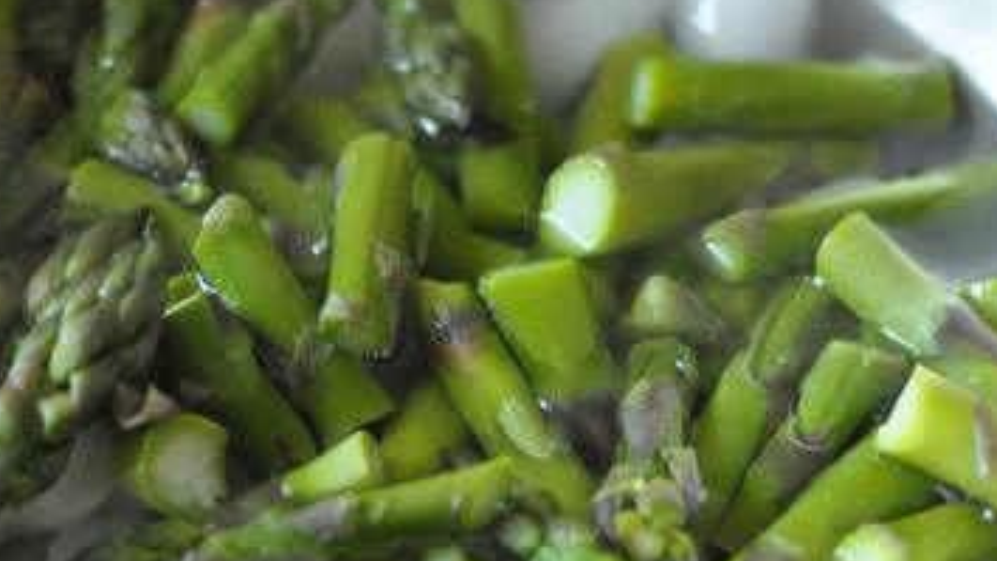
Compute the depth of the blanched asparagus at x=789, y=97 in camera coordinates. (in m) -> That's 0.382 meters.
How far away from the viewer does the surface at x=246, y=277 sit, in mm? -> Roughly 337 millimeters.
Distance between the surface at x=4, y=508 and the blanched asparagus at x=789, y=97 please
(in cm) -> It's about 12.9 centimeters.
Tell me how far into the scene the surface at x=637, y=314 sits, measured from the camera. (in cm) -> The camera is 34.6 centimeters from the surface at x=637, y=314.
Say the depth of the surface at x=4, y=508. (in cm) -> Roughly 31.9 centimeters.
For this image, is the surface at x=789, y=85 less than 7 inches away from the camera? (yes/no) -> No
